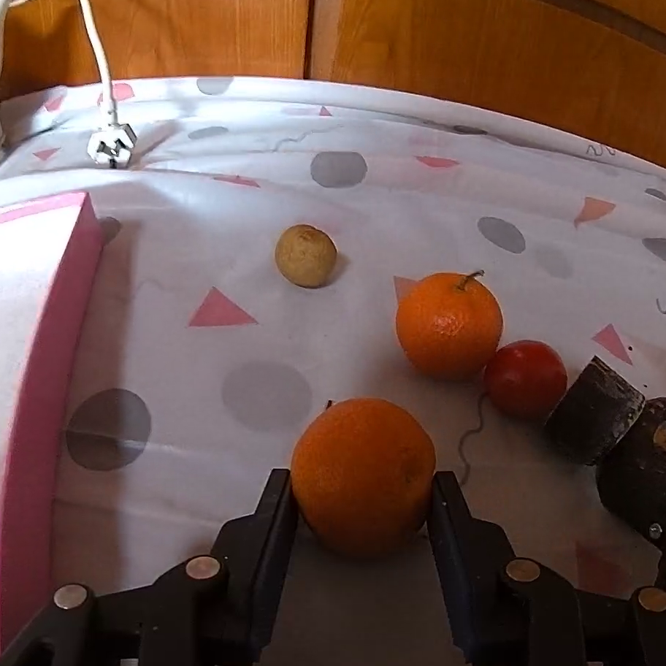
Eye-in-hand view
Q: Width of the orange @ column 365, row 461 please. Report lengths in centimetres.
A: Somewhere near 3.5 cm.
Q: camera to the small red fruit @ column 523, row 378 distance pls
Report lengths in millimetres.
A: I'd say 148 mm.
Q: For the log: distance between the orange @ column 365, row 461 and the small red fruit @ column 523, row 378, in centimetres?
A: My estimate is 7.4 cm.
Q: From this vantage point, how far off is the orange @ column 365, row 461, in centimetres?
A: That's 10.2 cm.
